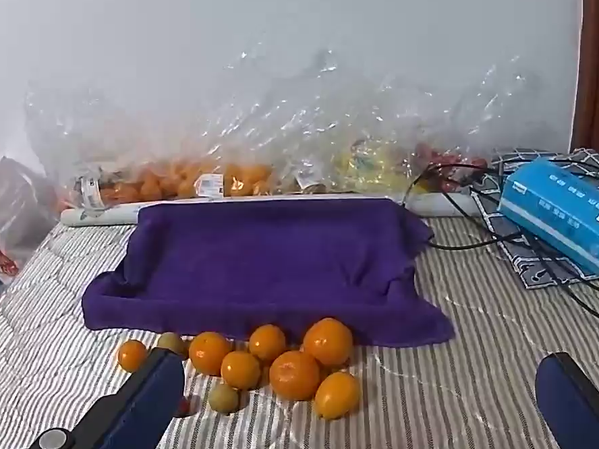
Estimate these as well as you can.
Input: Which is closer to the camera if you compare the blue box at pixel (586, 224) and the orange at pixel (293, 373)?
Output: The orange is closest.
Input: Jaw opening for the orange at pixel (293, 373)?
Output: Roughly 41 mm.
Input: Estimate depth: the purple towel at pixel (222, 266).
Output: The purple towel at pixel (222, 266) sits about 485 mm away.
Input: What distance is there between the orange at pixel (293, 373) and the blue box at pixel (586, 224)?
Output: It's about 342 mm.
